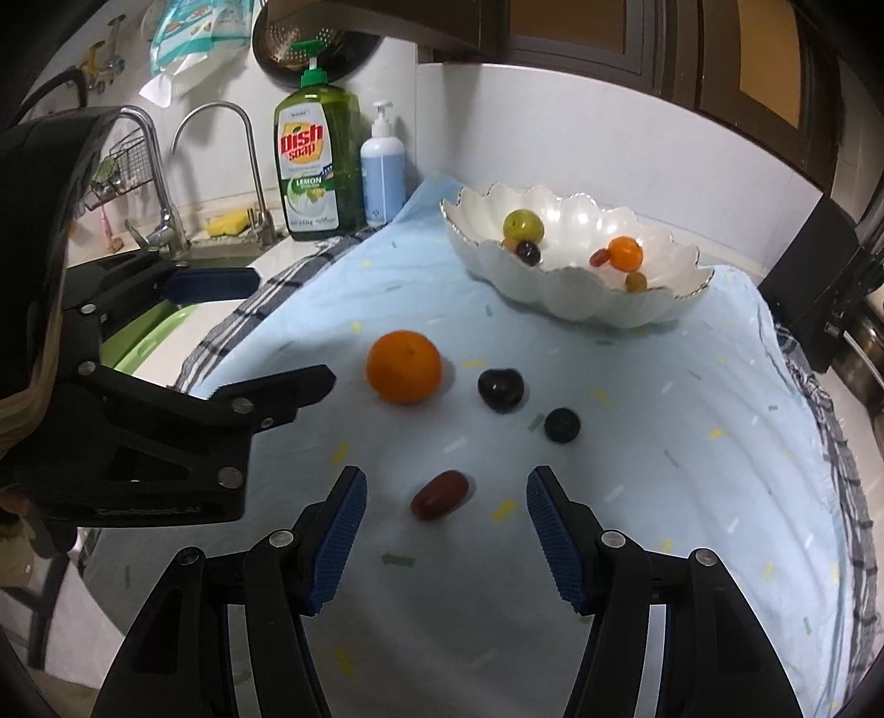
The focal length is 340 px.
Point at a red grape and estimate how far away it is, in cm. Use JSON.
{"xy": [440, 495], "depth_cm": 15.5}
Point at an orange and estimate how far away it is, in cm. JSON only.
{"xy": [405, 366], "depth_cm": 19.3}
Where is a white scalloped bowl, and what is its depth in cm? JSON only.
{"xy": [580, 301], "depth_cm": 22.8}
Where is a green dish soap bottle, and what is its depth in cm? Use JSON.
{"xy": [318, 160], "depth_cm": 33.5}
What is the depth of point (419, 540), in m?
0.148
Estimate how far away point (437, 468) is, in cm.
17.8
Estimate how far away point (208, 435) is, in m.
0.082
